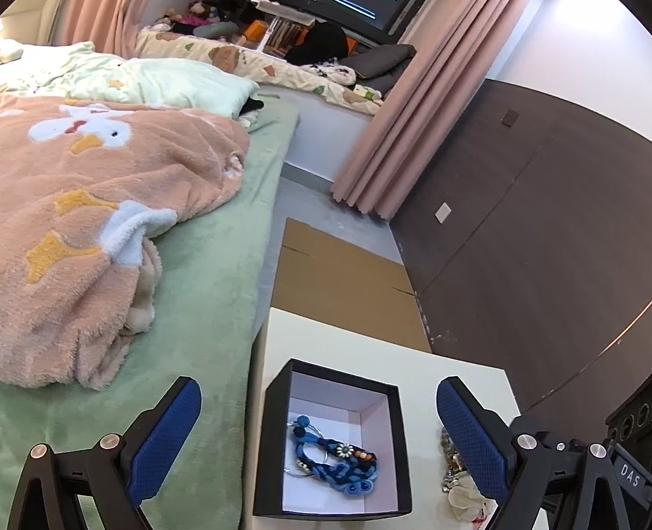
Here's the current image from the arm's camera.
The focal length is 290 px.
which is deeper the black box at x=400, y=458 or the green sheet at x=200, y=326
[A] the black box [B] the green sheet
B
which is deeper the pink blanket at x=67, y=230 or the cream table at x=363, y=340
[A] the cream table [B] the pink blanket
A
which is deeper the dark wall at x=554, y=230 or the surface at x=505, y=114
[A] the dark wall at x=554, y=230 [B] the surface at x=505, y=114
B
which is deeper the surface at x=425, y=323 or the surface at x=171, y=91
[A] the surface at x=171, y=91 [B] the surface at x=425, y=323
B
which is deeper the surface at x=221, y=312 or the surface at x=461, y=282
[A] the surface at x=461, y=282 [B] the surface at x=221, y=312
A
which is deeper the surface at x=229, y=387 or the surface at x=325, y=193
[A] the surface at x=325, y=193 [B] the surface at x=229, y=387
A
